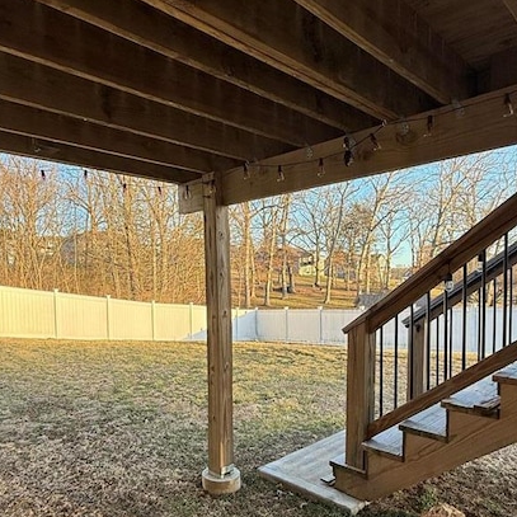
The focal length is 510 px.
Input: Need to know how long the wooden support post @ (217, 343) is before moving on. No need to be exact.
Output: 2.0 meters
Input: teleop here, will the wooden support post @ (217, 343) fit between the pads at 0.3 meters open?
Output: yes
